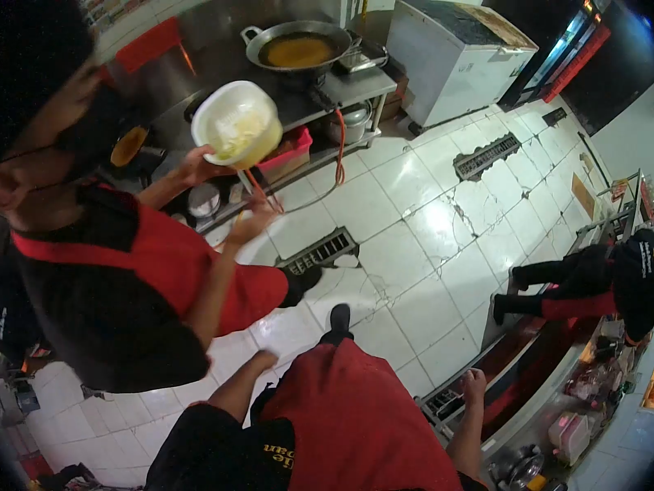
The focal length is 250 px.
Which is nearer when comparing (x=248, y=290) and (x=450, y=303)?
(x=248, y=290)

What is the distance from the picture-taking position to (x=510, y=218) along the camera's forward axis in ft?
5.397

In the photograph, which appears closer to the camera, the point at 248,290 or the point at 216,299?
the point at 216,299

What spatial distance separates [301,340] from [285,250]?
566mm

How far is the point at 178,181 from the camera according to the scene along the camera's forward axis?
493 mm

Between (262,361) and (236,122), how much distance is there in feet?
2.148

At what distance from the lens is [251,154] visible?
20.82 inches

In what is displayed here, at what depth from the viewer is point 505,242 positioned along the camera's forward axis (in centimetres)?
160.0

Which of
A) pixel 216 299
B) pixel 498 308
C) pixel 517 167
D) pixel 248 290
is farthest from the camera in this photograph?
pixel 517 167

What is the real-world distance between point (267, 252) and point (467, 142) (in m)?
1.842

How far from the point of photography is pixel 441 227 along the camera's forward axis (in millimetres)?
1616

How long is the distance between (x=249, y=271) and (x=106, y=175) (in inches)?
37.89

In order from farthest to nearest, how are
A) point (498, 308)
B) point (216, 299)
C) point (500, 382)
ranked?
point (498, 308) → point (500, 382) → point (216, 299)

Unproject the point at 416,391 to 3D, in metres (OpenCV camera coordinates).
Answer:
(0.585, 0.958, 1.374)

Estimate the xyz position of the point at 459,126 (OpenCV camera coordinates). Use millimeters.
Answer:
(1154, -1042, 1803)

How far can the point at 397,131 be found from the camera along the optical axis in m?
1.750

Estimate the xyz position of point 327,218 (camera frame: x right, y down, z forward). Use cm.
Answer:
(0.0, -17.1, 159.7)

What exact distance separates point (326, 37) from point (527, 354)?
2.023 meters

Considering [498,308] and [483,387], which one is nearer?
[483,387]

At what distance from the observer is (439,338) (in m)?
1.438

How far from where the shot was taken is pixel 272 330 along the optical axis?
1.456 meters

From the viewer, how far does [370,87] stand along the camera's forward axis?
46.46 inches

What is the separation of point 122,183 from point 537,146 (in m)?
3.488
